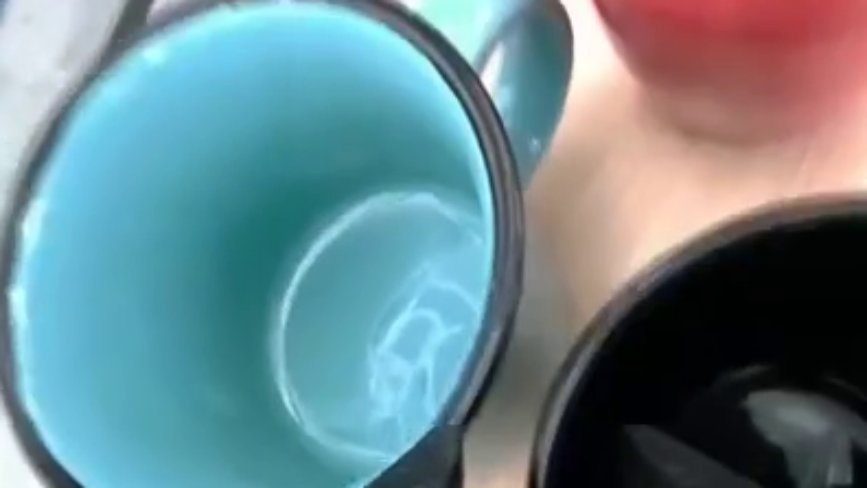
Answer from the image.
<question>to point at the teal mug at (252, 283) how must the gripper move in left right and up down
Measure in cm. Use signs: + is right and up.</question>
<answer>[-6, 1]</answer>
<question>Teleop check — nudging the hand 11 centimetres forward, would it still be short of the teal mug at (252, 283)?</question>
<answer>No.</answer>
